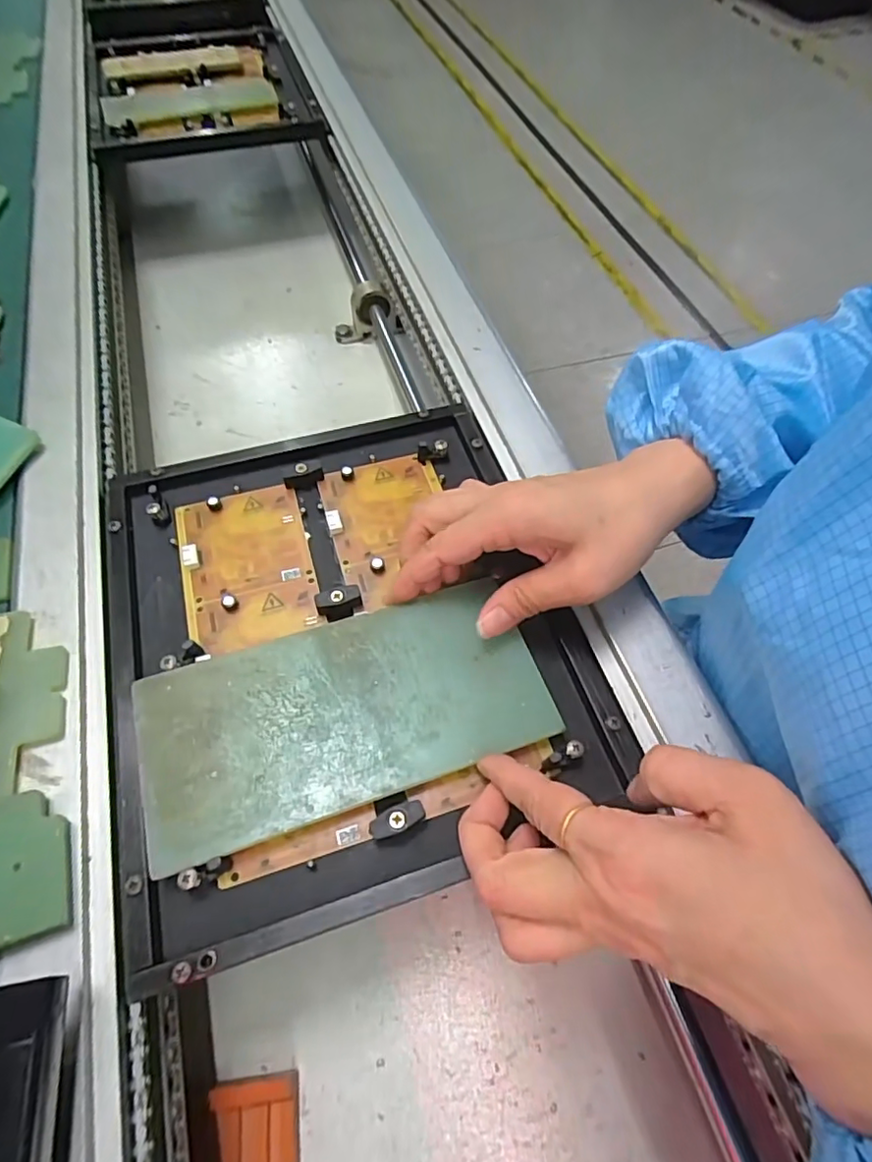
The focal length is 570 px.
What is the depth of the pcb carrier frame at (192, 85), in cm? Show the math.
Opposite edges: (88, 119), (313, 91)
True size: about 24.7 cm
Size in the image = sqrt((313 - 88)^2 + (119 - 91)^2) = 227 px
Distance from the camera = focal length * true size / size in the image = 570 * 24.7 / 227 = 62.0 cm
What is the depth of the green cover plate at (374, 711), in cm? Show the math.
Opposite edges: (140, 785), (526, 644)
True size: about 19.7 cm
Size in the image = sqrt((526 - 140)^2 + (785 - 644)^2) = 411 px
Distance from the camera = focal length * true size / size in the image = 570 * 19.7 / 411 = 27.3 cm
